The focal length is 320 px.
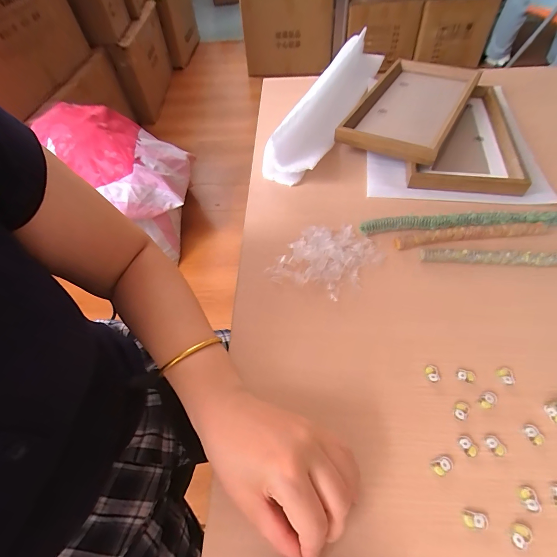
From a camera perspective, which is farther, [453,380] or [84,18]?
[84,18]

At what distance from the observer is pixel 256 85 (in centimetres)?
226.5

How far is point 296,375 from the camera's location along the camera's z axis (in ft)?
1.02

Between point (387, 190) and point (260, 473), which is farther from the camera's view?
point (387, 190)

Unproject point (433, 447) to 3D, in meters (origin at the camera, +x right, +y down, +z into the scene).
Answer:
(0.129, 0.140, 0.269)

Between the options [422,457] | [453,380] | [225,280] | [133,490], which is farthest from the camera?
[225,280]

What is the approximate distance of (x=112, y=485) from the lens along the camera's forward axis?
33.7cm

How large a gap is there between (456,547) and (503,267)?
0.28m

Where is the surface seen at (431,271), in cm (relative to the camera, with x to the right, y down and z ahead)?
(17.3, -0.8, 36.6)

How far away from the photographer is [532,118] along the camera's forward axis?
632mm

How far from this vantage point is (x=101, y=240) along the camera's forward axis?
303mm

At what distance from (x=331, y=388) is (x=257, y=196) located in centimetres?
28.5

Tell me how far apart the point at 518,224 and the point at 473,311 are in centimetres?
13.8

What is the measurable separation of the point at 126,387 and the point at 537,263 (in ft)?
1.57

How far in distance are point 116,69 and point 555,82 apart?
192.5cm

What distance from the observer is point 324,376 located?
1.009ft

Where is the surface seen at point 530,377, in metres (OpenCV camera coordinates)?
(0.231, 0.090, 0.297)

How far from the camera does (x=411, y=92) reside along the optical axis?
57.5 centimetres

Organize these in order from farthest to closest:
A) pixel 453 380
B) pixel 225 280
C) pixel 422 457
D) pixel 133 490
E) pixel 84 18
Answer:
pixel 84 18 → pixel 225 280 → pixel 133 490 → pixel 453 380 → pixel 422 457

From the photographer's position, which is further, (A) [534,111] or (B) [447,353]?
(A) [534,111]

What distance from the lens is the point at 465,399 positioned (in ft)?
0.95

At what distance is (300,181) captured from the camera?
1.526ft

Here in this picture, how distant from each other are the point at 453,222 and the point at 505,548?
1.034 ft
